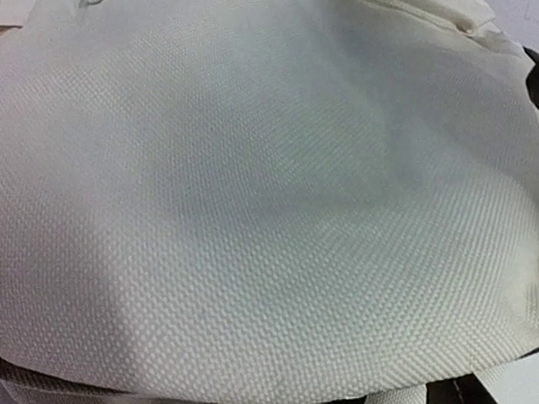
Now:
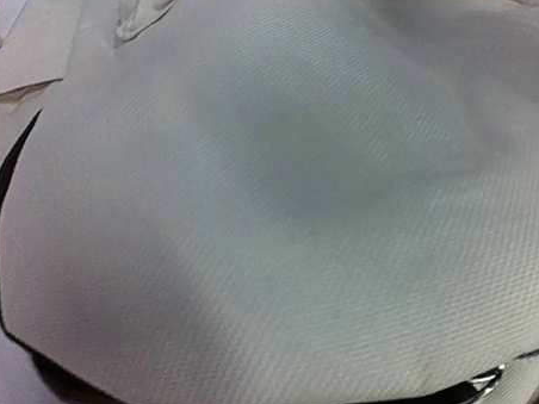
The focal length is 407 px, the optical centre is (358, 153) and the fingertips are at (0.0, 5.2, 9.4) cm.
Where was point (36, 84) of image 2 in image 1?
out of view
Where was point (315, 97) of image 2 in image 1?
[243, 104]
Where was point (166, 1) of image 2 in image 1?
out of view
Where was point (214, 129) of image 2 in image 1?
[135, 118]
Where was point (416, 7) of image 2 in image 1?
[374, 31]
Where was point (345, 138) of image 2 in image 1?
[258, 151]
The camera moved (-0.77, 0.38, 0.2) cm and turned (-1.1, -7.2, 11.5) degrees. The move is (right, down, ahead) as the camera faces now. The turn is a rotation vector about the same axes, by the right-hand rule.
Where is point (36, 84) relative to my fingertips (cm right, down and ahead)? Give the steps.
Match in image 1: out of view, so can't triangulate
Depth by eye ≈ 15.0 cm
Right of the camera ≈ -15.4 cm
Down from the camera ≈ -3.3 cm
Offset = (right, down, depth) - fingertips = (-15.4, -3.3, 15.0) - (0.0, 5.2, 9.4) = (-15.4, -8.5, 5.6) cm
Between the fingers? no
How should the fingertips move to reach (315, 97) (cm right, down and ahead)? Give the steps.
Match in image 1: (243, 104)
Lens distortion: too large to triangulate
Depth by eye ≈ 9.1 cm
Right of the camera = (x - centre x) · depth / focal length = (315 - 358) · 9.1 / 407 = -1.0 cm
Down from the camera = (y - centre y) · depth / focal length = (97 - 153) · 9.1 / 407 = -1.3 cm
Offset = (right, down, depth) - fingertips = (-1.0, -1.3, 9.1) - (0.0, 5.2, 9.4) = (-1.0, -6.5, -0.3) cm
Between the fingers? no
